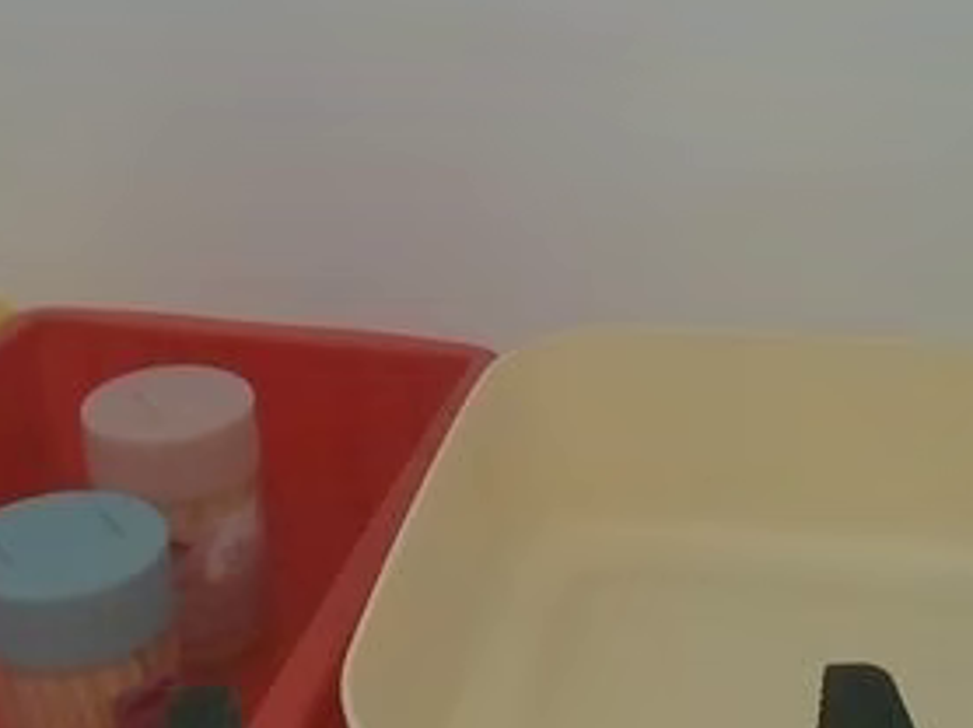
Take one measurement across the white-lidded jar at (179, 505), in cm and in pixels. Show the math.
True span ≈ 8.7 cm
Endpoints: (163, 370), (199, 662)
Apparent span = √((199 - 163)² + (662 - 370)²) = 294 px
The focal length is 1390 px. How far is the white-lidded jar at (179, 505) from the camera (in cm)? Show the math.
Distance from the camera = focal length · true span / apparent span = 1390 · 8.7 / 294 = 41.1 cm
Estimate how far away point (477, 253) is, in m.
0.53
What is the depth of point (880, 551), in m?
0.47
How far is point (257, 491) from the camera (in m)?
0.41
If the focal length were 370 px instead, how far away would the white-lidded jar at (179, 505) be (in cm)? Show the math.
Distance from the camera = focal length · true span / apparent span = 370 · 8.7 / 294 = 10.9 cm
